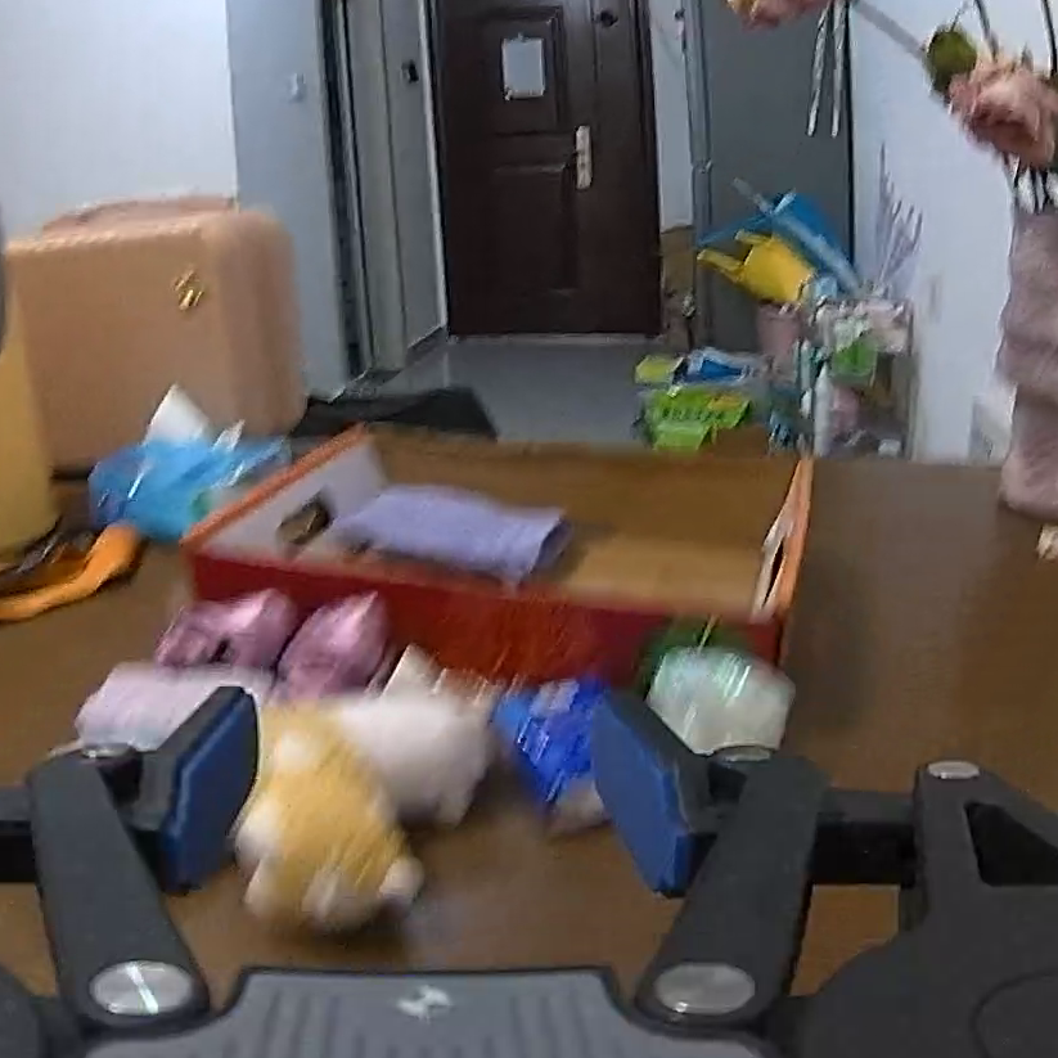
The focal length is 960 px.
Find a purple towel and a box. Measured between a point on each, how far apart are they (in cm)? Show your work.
Purple towel: pixel (414, 521), depth: about 63.6 cm
Box: pixel (671, 532), depth: about 63.7 cm
Gap across the image: about 17.5 cm
Depth gap = 63.7 - 63.6 = 0.1 cm
Straight-line distance = sqrt(gap across the image^2 + depth gap^2) = sqrt(17.5^2 + 0.1^2) = 17.5 cm
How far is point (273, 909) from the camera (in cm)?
32.2
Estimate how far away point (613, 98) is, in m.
4.504
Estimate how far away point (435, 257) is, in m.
4.966
